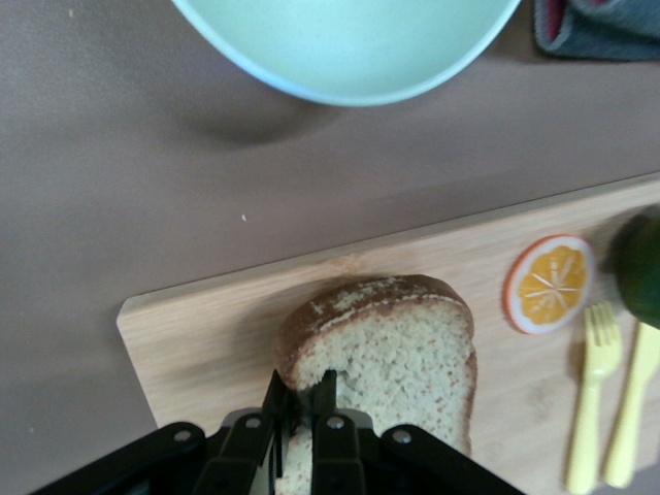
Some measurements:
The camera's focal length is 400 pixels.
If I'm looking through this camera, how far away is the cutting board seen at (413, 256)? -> 7 inches
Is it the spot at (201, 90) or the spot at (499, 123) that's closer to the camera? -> the spot at (201, 90)
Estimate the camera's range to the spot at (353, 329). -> 6 inches
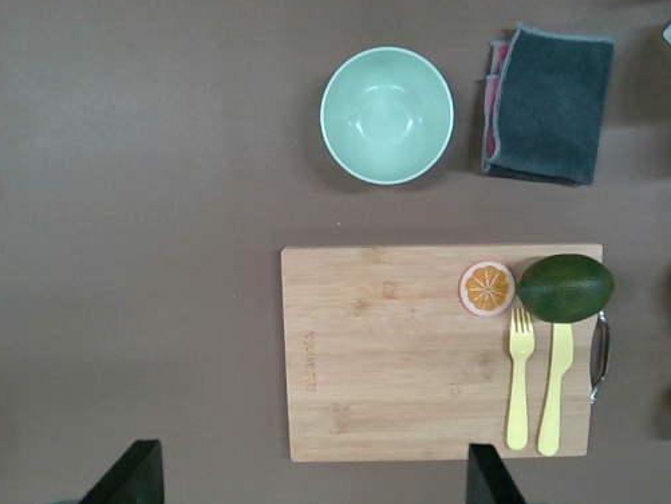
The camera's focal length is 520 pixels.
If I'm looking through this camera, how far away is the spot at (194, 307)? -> 22 inches
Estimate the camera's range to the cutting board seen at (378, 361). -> 22 inches
